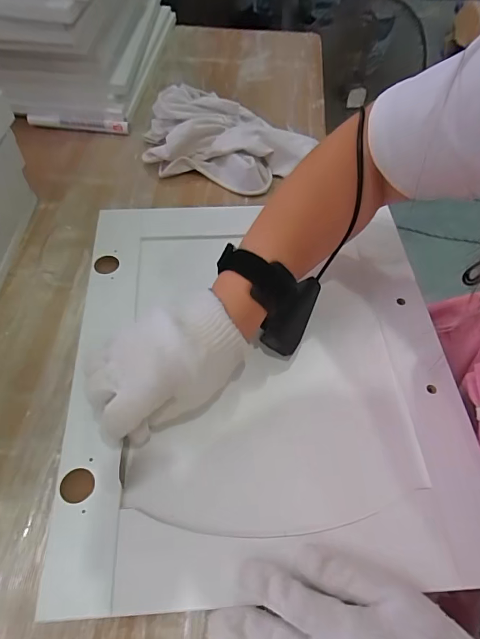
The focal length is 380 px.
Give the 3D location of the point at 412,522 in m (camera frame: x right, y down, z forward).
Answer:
(0.128, 0.152, 0.269)

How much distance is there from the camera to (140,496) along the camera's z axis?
0.892 feet

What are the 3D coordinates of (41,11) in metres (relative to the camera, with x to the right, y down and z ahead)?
(-0.208, -0.318, 0.426)

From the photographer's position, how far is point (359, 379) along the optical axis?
33.8cm

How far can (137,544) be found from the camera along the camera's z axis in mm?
251

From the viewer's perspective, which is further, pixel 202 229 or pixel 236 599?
pixel 202 229

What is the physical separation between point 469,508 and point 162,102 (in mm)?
535

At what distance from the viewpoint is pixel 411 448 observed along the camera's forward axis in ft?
0.994

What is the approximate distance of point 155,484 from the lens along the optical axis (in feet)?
0.912

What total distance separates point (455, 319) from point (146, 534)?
0.401 m

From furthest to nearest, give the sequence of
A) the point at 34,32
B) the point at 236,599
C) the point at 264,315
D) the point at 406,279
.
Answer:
1. the point at 34,32
2. the point at 406,279
3. the point at 264,315
4. the point at 236,599

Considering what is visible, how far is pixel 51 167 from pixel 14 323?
237 millimetres

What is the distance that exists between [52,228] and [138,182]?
0.392 ft

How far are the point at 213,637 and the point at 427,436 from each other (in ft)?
0.724

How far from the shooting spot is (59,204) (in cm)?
47.3

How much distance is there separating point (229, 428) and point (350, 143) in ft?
0.831

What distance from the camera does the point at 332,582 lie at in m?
0.228

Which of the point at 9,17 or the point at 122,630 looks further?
the point at 9,17

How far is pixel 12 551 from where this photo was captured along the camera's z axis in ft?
0.829

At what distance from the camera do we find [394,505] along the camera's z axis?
0.899 feet

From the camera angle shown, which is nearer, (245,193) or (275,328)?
(275,328)

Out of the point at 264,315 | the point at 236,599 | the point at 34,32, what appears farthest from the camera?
the point at 34,32

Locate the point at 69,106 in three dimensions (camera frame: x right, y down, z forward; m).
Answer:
(-0.231, -0.285, 0.540)
